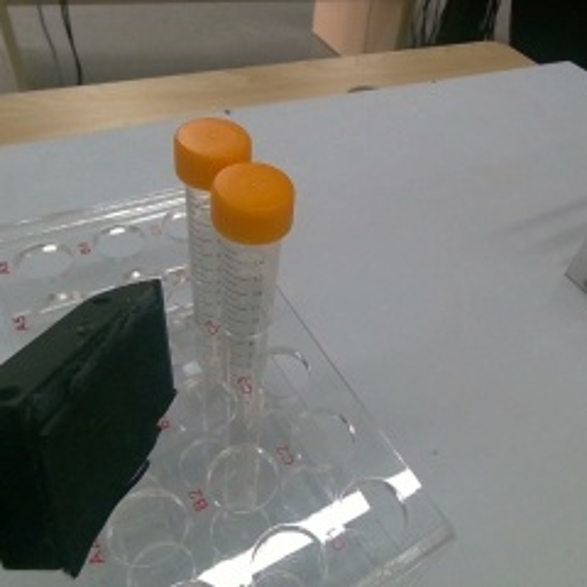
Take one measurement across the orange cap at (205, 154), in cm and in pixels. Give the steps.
True size ≈ 2.0 cm
Endpoints: (174, 154), (250, 154)
Size in the image = 250 - 174 = 76 px
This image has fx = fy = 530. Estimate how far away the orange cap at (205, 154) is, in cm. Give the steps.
Depth = focal length · true size / size in the image = 530 · 2.0 / 76 = 13.9 cm
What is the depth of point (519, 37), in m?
1.400
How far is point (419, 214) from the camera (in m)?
0.340
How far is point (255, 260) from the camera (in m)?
0.141
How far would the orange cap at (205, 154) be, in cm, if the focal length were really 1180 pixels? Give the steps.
Depth = focal length · true size / size in the image = 1180 · 2.0 / 76 = 31.1 cm
